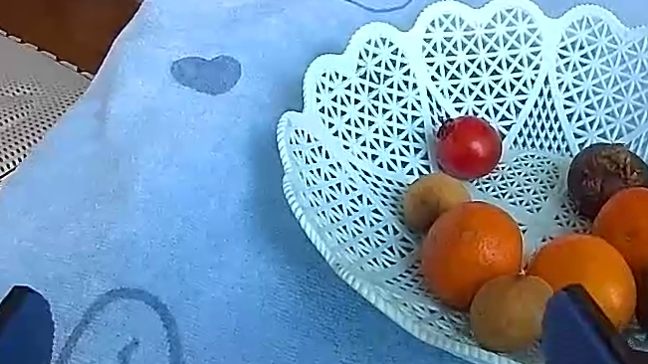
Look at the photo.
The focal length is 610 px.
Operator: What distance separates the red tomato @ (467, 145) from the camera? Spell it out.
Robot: ten inches
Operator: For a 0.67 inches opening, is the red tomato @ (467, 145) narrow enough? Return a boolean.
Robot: false
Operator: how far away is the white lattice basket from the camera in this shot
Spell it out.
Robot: eleven inches
